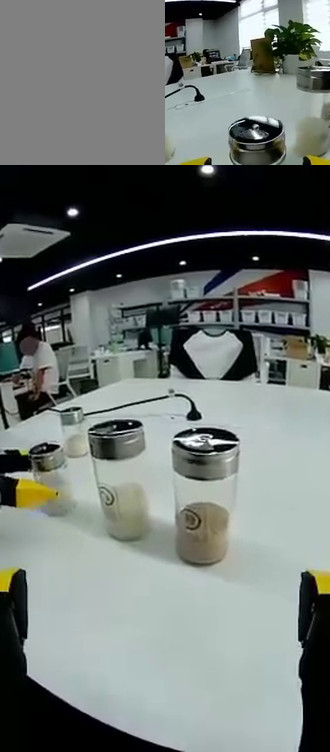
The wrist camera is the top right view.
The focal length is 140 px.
Looking at this photo, what's the depth of the plant @ (x=291, y=45)? In mm, please. Write numbers in words.
Eight hundred twenty-one millimetres
How far are the plant @ (x=291, y=45) and the point at (x=324, y=32) from each other? In mm, please. Write numbers in words.
One thousand eight hundred twenty millimetres
For this image, is the camera closer to the short seasoning bottle @ (x=256, y=158) or not, when compared with the point at (x=185, y=135)?
Yes
